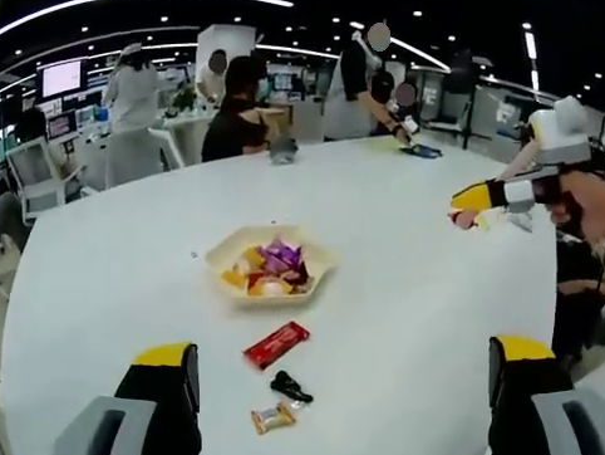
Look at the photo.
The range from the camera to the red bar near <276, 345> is 31 cm.
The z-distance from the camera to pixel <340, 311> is 37 cm.
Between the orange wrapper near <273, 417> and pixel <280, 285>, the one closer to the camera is the orange wrapper near <273, 417>.
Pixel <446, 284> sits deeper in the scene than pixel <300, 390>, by 15 cm.
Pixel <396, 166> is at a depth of 103 cm.
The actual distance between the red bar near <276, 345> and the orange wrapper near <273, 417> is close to 10 cm.
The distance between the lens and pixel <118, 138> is 114 cm.
